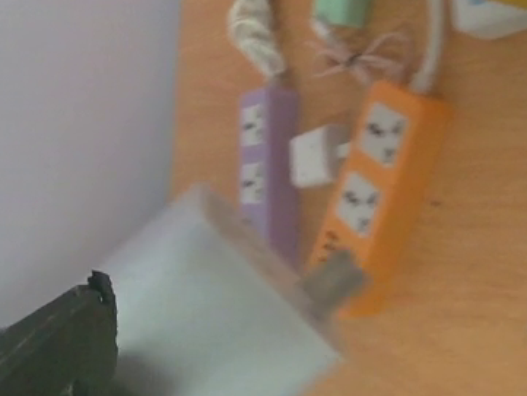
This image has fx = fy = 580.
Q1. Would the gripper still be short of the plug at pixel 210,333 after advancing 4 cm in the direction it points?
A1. No.

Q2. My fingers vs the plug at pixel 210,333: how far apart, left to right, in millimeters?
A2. 24 left

